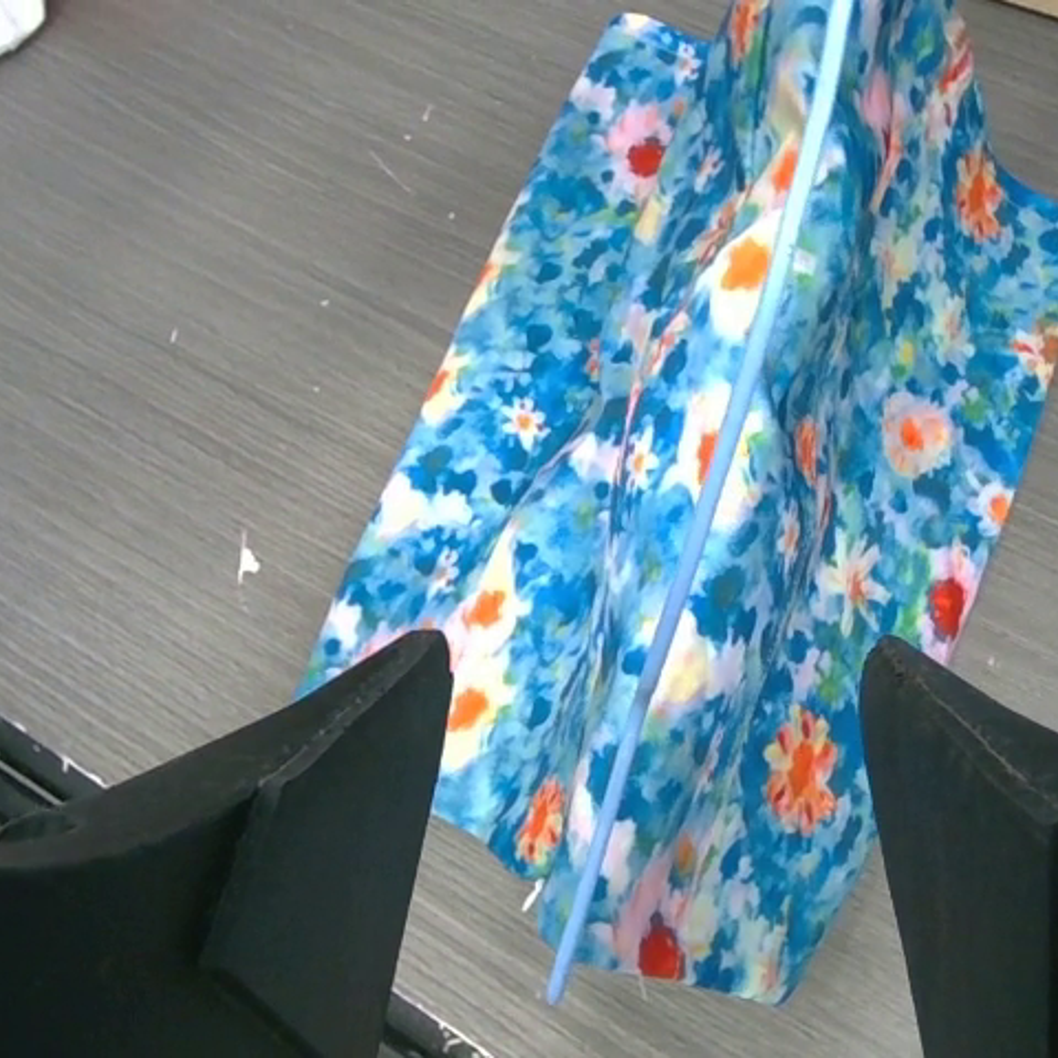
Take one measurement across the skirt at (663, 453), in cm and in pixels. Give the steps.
True size ≈ 23.9 cm
Endpoints: (443, 360), (979, 587)
Apparent size = sqrt((979 - 443)^2 + (587 - 360)^2) = 582 px
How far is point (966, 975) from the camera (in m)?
0.097
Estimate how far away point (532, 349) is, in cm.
40.4
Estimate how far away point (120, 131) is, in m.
0.479
